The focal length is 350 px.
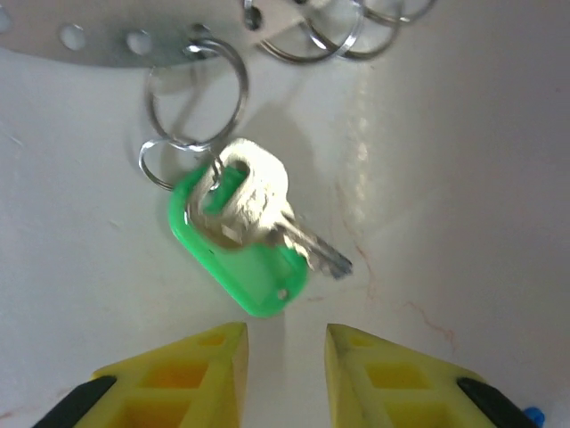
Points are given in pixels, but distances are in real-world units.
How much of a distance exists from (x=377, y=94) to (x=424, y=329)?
8.7cm

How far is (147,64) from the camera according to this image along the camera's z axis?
70mm

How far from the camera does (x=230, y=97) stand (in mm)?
78

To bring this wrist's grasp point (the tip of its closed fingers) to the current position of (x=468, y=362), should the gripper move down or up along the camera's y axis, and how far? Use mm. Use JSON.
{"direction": "down", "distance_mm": 28}

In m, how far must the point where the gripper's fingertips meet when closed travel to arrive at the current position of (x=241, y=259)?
0.03

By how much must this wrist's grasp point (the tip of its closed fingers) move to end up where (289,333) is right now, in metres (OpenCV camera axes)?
(0.000, 0.003, 0.014)

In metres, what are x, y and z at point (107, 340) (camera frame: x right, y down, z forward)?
(-0.046, 0.033, 0.091)

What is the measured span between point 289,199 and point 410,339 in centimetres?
7.5

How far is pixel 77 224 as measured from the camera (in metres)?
0.08

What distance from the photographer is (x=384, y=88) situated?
8.8 cm

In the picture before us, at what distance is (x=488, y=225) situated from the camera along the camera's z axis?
0.12 m

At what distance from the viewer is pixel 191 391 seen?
60 millimetres

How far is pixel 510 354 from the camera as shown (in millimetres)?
150

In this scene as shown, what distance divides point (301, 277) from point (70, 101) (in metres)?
0.07

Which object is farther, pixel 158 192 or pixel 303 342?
pixel 303 342

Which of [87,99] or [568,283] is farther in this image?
[568,283]

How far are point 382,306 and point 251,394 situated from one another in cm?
5.2

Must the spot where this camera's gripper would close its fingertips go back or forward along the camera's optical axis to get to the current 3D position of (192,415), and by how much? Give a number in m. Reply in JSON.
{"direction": "back", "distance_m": 0.040}

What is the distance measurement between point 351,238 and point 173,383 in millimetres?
59

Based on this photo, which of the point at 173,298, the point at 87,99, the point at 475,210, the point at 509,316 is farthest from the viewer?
the point at 509,316

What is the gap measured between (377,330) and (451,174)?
57 millimetres

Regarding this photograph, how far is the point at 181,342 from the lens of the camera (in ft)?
0.26

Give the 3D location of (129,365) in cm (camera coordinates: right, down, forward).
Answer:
(-3.0, 3.0, 6.9)

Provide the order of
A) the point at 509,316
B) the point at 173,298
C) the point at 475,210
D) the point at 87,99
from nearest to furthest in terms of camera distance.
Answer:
the point at 87,99 < the point at 173,298 < the point at 475,210 < the point at 509,316

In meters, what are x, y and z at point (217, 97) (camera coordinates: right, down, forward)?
(-0.014, -0.026, 0.077)

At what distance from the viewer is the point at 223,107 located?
0.08 meters
